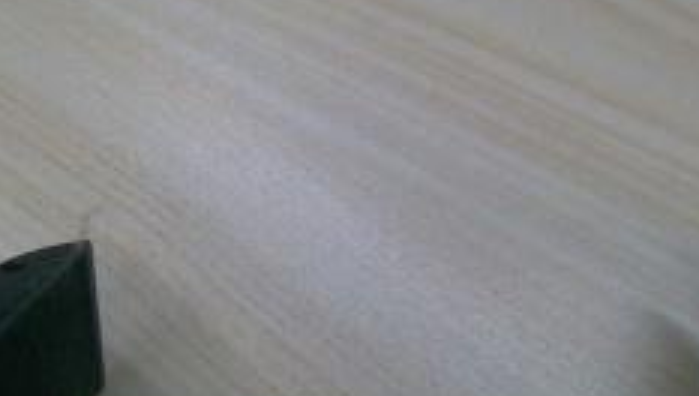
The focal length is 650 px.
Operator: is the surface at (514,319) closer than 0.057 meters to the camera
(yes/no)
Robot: No.
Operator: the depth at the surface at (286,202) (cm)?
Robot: Approximately 11.1 centimeters.
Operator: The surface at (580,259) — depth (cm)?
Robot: Approximately 10.7 centimeters.
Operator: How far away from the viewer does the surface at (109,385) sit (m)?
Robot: Approximately 0.096 meters.
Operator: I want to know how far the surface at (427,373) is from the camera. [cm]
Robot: Approximately 9.8 centimeters.
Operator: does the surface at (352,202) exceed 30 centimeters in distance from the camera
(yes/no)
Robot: No.
